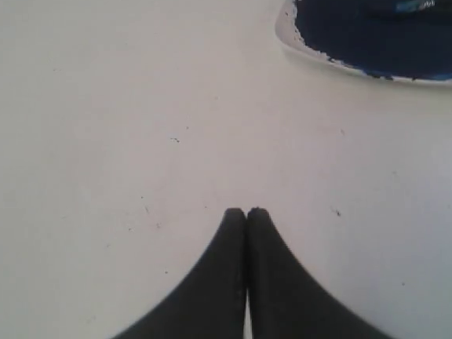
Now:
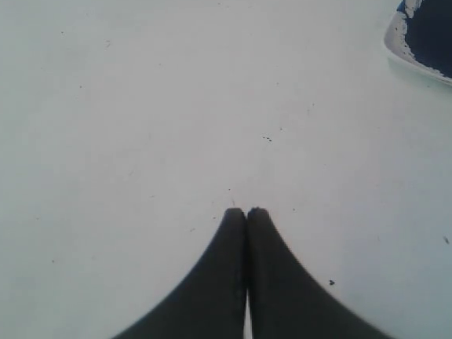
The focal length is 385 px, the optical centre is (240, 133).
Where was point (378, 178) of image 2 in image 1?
[279, 165]
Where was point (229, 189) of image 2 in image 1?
[142, 197]
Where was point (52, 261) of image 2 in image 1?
out of view
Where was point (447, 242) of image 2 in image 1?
[339, 214]
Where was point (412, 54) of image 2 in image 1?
[302, 39]
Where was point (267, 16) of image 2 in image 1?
[165, 6]
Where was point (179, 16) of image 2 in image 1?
[71, 12]
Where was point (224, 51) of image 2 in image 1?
[123, 48]
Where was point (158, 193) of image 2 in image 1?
[68, 212]
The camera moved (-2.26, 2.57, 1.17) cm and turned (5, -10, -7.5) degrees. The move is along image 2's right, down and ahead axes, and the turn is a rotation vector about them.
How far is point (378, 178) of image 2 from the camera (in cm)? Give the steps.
In image 1: (279, 165)
Lens distortion: small
Without the rotation = (279, 165) rotated by (-5, 10, 7.5) degrees = (343, 210)
Parallax in x = 343 - 378 = -35 px
Pixels from centre = 343 - 240 = 103 px
Depth = (focal length * move right - pixels from centre * move ahead) / parallax = (385 * (-2.26) - 103 * 1.17) / (-35) = (-870.1 - 120.51) / (-35) = -990.61 / (-35) = 28.3 cm
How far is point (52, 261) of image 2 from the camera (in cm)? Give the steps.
In image 1: out of view, so can't triangulate
Depth by eye ≈ 26.4 cm
